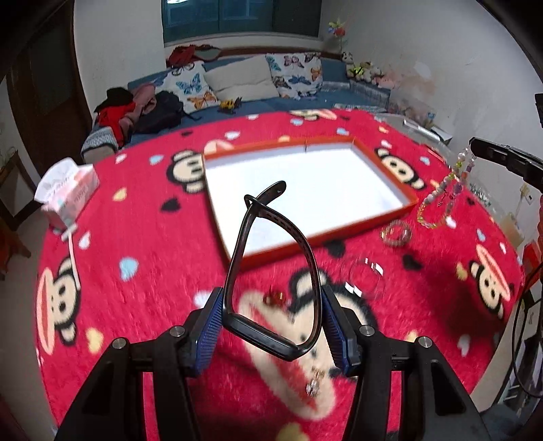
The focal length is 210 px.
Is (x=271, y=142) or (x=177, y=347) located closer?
(x=177, y=347)

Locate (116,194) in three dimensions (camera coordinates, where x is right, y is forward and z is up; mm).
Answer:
(-277, 292, 74)

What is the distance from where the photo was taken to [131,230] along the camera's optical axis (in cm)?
24.9

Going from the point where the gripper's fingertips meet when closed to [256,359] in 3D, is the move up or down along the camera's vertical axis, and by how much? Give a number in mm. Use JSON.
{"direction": "down", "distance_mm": 81}

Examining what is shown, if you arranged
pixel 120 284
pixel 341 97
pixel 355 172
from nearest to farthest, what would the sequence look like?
pixel 120 284 → pixel 355 172 → pixel 341 97

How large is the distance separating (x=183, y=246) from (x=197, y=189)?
102 millimetres

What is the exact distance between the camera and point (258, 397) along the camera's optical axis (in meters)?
0.147

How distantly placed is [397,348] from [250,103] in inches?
68.91

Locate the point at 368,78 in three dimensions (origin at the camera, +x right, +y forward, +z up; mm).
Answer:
(1046, 1605, 1705)

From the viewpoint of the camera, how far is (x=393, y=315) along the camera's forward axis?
0.640 feet

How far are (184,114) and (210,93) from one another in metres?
0.400

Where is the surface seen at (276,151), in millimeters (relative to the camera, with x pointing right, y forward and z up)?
(8, 343, 146)

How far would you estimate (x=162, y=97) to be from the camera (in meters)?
1.093

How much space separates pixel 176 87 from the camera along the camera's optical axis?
1.194 m

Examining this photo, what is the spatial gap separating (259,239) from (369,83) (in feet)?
7.910

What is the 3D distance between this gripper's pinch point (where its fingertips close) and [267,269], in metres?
0.097

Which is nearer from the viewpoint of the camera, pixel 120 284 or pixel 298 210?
pixel 120 284

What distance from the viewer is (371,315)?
0.196m

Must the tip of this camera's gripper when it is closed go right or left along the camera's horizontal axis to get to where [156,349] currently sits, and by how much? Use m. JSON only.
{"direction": "left", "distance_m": 0.043}

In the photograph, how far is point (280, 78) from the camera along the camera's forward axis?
1.479m

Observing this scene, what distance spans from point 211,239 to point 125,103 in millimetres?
1453

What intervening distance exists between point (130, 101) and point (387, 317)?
5.502 feet

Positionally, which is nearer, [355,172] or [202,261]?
[202,261]

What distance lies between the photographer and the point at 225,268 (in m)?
0.225

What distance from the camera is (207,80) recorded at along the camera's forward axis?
129.8 cm

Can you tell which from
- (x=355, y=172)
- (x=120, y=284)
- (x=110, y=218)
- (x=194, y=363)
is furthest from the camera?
(x=355, y=172)

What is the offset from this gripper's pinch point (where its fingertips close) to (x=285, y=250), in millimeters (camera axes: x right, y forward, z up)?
(15, 93, 19)
